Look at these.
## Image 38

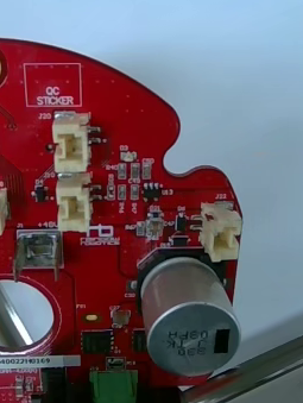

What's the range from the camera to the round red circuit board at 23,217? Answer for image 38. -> 9.1 cm or so.
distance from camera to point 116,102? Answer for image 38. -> The camera is 8.5 cm from point 116,102.
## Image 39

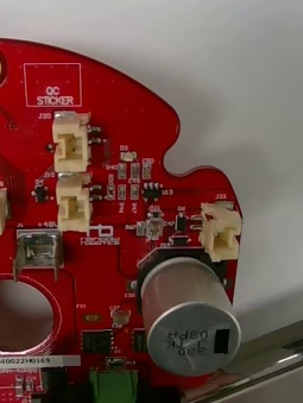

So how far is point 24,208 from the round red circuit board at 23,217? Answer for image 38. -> Approximately 0.2 cm.
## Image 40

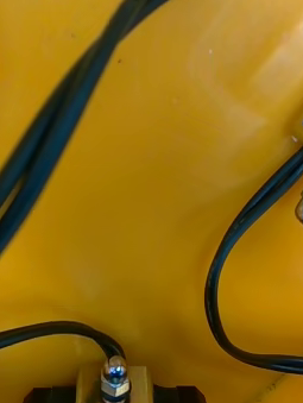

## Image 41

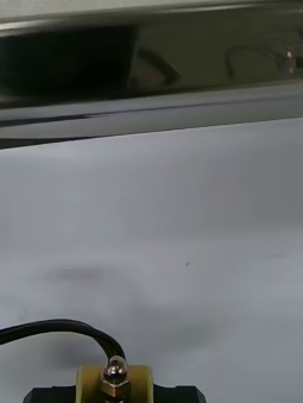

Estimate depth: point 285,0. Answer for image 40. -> Point 285,0 sits about 6.6 cm away.
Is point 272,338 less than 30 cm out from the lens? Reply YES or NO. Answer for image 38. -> YES
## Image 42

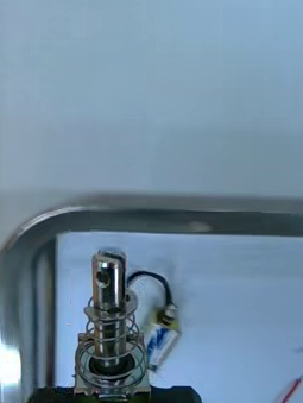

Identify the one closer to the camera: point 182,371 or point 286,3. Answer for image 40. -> Point 286,3, it seems.
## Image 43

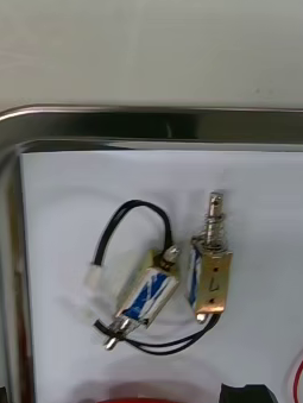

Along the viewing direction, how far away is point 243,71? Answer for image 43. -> Looks like 18.2 cm.
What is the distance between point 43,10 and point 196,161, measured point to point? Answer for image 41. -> Around 4.4 cm.
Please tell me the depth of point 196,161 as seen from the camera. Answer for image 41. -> Maybe 10.3 cm.
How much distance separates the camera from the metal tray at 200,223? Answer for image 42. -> It's about 20.2 cm away.
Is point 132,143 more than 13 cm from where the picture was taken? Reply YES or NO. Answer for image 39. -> NO
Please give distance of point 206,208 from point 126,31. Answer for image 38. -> Around 7.7 cm, point to point.
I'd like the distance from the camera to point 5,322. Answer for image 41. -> 10.7 cm, roughly.
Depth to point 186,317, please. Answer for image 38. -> It's 8.6 cm away.
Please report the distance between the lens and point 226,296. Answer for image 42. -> About 25.1 cm.
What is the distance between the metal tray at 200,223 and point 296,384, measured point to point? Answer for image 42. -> Close to 13.9 cm.
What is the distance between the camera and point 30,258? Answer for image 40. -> It's roughly 8.1 cm from the lens.
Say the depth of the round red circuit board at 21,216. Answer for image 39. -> 9.3 cm.
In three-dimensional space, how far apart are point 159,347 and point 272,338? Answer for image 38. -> They're about 11.7 cm apart.
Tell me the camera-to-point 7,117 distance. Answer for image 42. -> Close to 20.5 cm.
